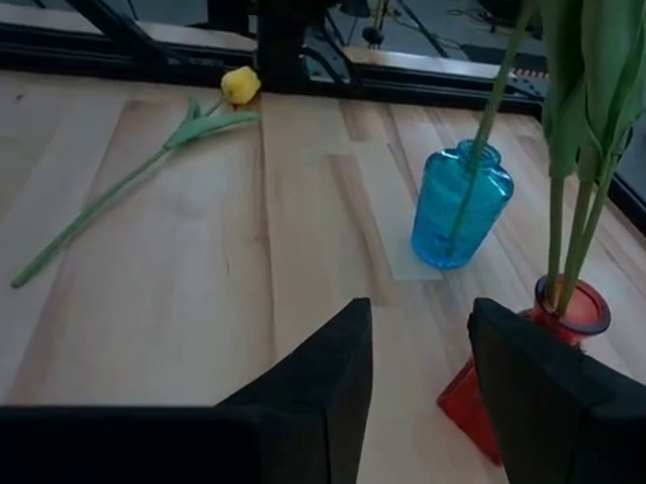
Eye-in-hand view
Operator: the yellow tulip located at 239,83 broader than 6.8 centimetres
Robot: No
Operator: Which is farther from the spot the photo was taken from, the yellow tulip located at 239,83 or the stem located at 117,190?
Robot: yellow tulip
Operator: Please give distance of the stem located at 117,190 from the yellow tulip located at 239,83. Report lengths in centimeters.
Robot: 18.6
